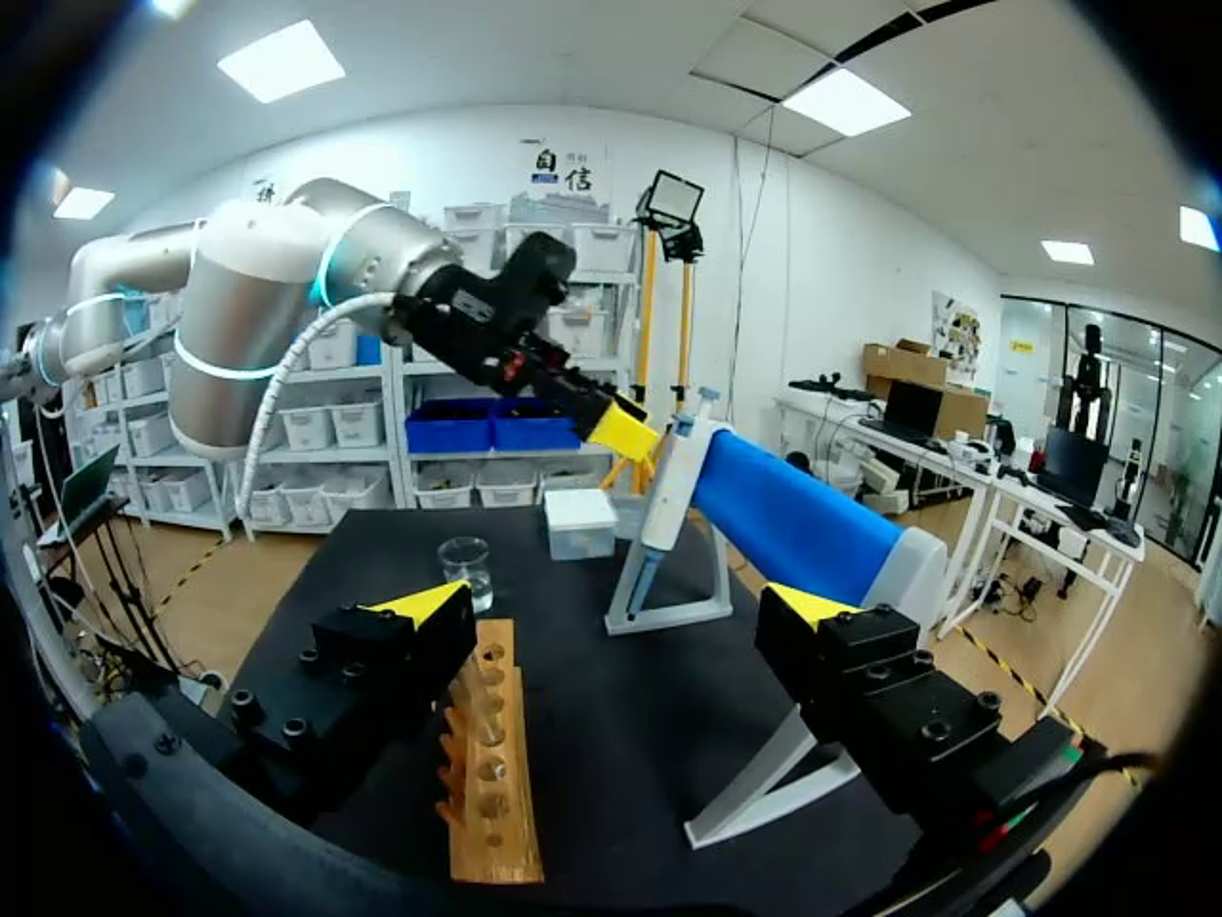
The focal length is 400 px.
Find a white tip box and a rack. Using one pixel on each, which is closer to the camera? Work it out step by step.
White tip box: pixel (581, 520), depth ~ 60.5 cm
Rack: pixel (487, 767), depth ~ 19.5 cm
Compare the depths: 19.5 < 60.5
Answer: rack
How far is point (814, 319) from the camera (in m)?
2.685
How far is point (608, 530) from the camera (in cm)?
61.3
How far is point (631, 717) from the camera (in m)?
0.330
